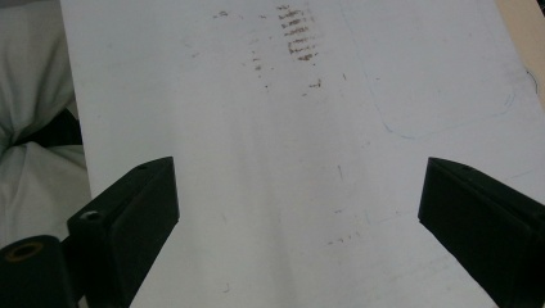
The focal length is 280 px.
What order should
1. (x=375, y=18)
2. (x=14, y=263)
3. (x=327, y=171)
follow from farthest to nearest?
(x=375, y=18)
(x=327, y=171)
(x=14, y=263)

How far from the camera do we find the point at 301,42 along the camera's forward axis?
31.1cm

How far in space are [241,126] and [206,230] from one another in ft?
0.35

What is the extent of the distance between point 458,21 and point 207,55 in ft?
1.00

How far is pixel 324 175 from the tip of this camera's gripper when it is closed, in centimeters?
17.9

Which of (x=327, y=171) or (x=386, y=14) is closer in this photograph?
(x=327, y=171)

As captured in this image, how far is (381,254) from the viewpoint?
275 millimetres

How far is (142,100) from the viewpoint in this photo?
0.28 meters

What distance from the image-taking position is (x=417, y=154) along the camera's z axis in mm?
300

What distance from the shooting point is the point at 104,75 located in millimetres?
282

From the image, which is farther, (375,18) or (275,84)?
(375,18)

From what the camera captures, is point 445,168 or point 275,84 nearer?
point 445,168

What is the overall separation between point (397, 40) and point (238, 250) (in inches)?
11.58

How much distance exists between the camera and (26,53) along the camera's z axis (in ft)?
1.32

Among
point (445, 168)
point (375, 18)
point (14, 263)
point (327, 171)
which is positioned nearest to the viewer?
point (14, 263)

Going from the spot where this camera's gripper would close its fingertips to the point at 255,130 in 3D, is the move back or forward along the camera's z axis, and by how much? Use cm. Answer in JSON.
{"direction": "forward", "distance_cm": 17.4}

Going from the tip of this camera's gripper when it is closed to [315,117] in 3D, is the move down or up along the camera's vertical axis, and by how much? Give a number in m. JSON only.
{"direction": "up", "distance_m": 0.045}

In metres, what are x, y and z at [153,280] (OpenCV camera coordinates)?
(-0.106, 0.115, 0.250)

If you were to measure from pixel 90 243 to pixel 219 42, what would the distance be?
0.914 feet

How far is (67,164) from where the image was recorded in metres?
0.38

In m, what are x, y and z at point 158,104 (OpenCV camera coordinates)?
(-0.114, -0.049, 0.282)

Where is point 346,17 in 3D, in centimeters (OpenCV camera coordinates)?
(8.7, -15.9, 32.4)

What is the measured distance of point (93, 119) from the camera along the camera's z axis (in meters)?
0.27

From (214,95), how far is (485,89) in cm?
31.3

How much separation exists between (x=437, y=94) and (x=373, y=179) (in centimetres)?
12.9

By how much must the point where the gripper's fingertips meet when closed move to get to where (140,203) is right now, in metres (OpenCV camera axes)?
(-0.043, 0.007, -0.039)

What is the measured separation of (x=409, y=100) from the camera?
1.023 feet
